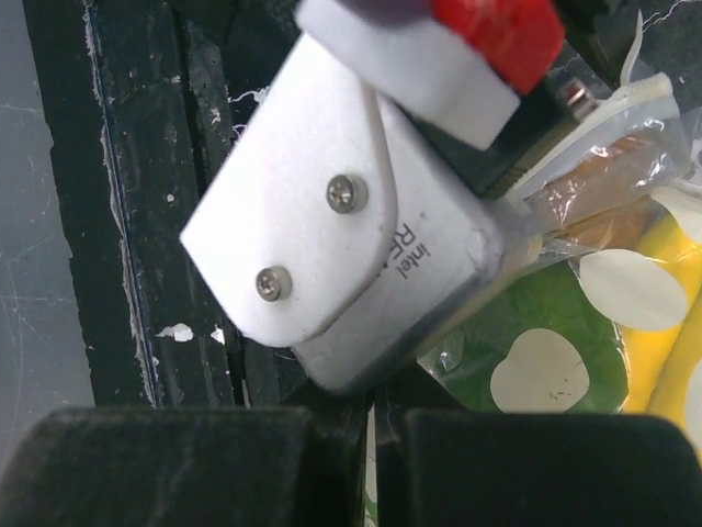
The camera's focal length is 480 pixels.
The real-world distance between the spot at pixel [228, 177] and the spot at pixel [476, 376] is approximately 10.4 centimeters.
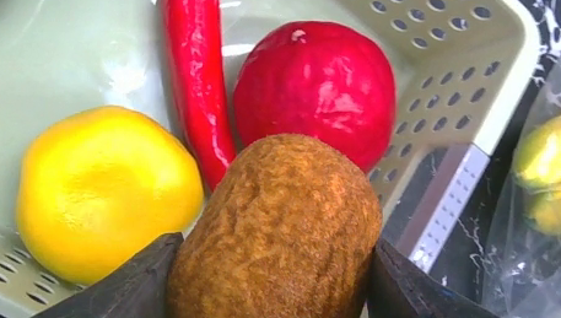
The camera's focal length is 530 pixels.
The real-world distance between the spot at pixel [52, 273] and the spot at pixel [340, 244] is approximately 14.3 centimeters.
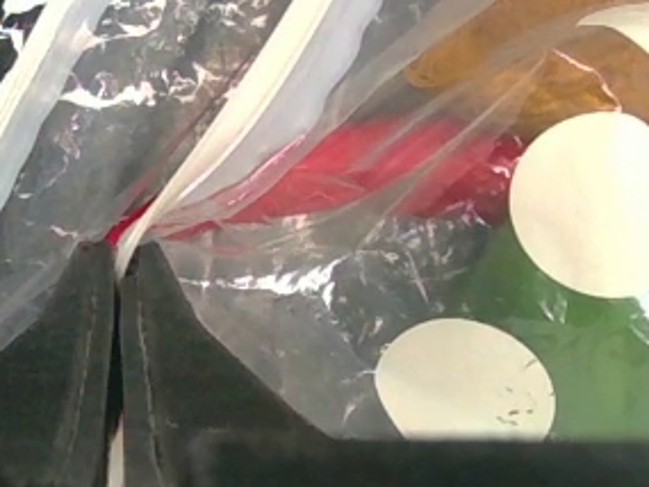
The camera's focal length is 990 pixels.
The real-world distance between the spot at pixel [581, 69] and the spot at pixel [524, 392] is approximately 5.4 centimeters.
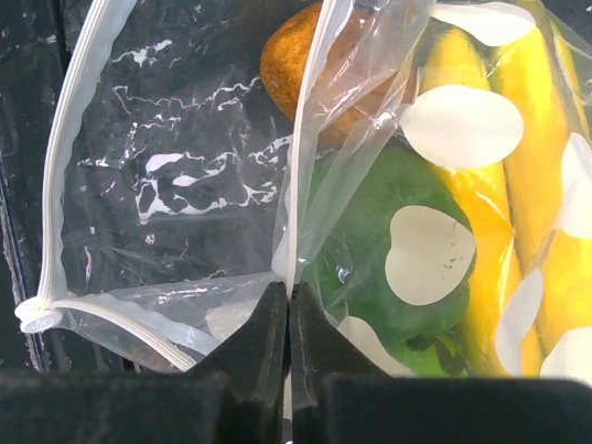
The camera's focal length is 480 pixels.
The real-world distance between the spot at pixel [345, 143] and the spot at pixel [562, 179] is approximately 6.6 centimeters.
